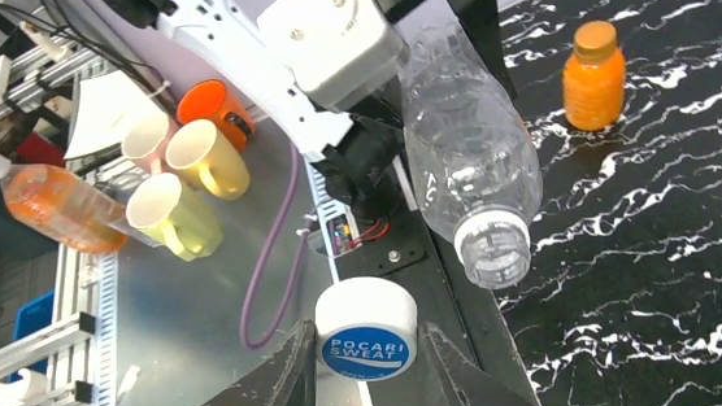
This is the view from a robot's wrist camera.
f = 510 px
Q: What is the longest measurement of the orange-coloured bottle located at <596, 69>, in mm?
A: 124
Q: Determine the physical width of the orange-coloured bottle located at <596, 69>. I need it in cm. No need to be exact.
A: 6
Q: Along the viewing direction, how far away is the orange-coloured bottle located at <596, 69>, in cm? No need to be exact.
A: 53
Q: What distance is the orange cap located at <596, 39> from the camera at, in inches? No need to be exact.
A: 20
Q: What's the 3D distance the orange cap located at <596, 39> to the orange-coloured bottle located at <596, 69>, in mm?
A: 30
